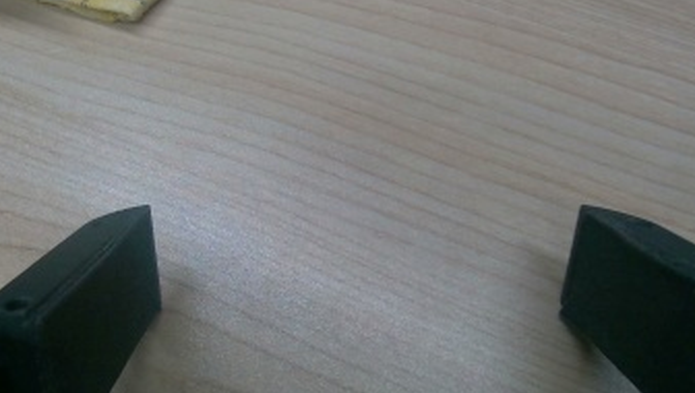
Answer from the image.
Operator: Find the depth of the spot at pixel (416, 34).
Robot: 136 mm
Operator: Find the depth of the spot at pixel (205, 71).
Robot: 127 mm
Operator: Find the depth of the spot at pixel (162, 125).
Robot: 118 mm
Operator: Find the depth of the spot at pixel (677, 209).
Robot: 112 mm
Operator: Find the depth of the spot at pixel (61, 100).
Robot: 120 mm
